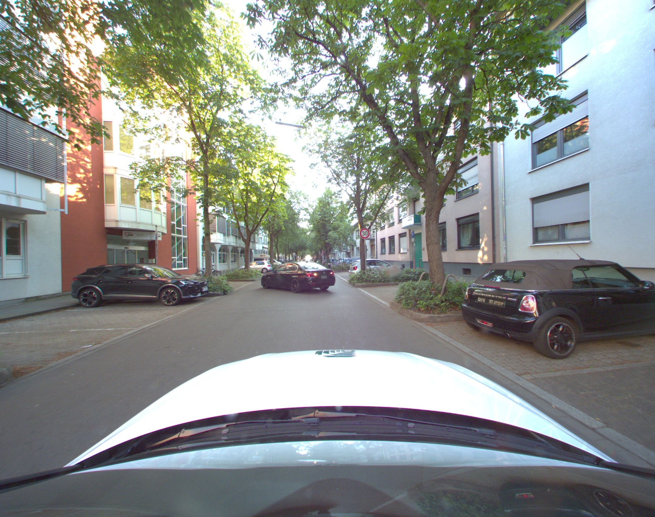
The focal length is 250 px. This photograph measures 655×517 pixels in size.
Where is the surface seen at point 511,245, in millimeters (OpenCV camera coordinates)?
(8105, -520, 11104)

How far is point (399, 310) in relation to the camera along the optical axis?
271 inches

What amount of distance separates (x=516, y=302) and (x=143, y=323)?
839 cm

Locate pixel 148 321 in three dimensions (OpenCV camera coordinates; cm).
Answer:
(-495, 172, 662)

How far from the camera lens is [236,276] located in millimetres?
18690

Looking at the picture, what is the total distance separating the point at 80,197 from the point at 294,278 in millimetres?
11107

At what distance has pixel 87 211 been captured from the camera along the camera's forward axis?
40.1 ft

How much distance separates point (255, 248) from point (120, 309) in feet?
119

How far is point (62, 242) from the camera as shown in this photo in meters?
10.9

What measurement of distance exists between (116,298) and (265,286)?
20.4ft

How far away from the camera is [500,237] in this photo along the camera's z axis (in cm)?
1172

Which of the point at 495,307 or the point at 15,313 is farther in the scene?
the point at 15,313

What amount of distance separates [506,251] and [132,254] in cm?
2292

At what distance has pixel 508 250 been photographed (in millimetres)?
11245

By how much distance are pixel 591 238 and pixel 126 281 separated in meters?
15.9

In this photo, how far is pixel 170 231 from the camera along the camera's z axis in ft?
64.0

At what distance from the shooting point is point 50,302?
363 inches

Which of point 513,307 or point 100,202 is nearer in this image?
point 513,307

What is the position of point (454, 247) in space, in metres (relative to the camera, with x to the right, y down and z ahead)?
(7.69, -0.59, 15.33)

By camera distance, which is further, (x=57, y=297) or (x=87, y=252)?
(x=87, y=252)

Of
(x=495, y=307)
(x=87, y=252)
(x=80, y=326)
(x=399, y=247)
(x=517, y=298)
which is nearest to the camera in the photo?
(x=517, y=298)

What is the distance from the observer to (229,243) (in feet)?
99.0

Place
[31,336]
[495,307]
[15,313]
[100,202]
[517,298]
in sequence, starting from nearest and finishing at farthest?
[517,298] < [495,307] < [31,336] < [15,313] < [100,202]
